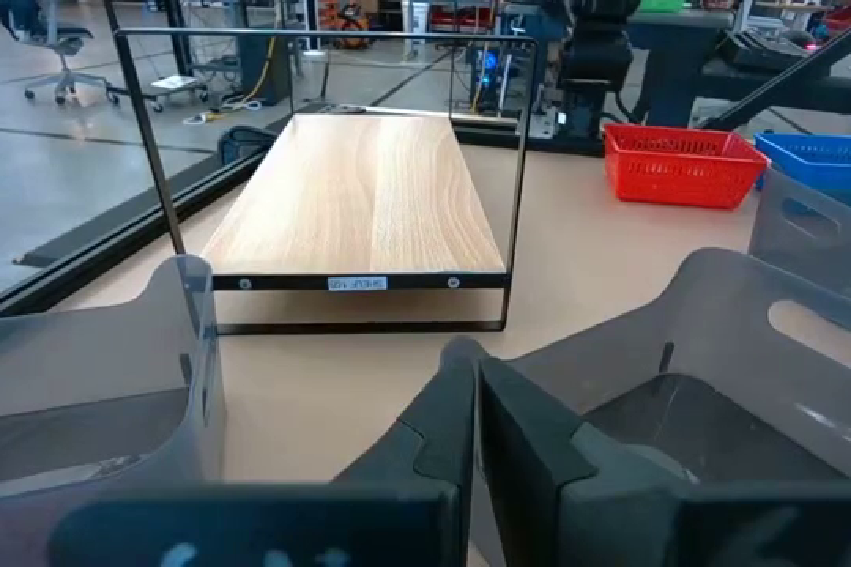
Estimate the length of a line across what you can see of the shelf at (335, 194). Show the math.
True span ≈ 19.3 cm
Endpoints: (238, 195), (477, 193)
Span in pixels = √((477 - 238)² + (195 - 193)²) = 239 px
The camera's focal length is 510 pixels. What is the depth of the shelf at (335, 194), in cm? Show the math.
Depth = focal length · true span / span in pixels = 510 · 19.3 / 239 = 41.2 cm
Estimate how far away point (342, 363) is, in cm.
31.3
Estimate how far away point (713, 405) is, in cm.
29.1
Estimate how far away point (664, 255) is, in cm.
44.1
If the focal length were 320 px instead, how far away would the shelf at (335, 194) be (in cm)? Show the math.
Depth = focal length · true span / span in pixels = 320 · 19.3 / 239 = 25.8 cm
